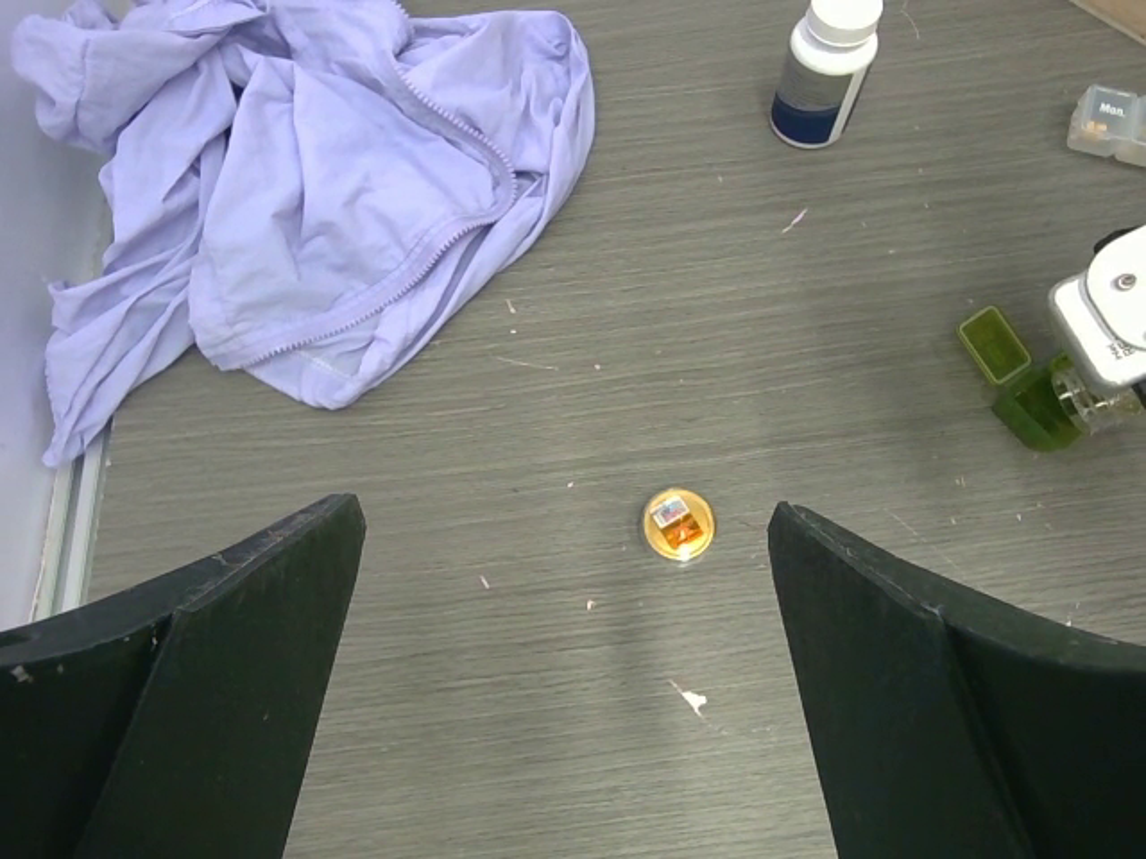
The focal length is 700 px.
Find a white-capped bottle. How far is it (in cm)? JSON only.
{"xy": [833, 45], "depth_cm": 39.0}
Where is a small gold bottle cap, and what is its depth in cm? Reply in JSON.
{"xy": [677, 523], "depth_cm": 35.9}
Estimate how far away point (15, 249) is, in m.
0.430
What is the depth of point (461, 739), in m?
0.344
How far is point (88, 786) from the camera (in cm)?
6.6
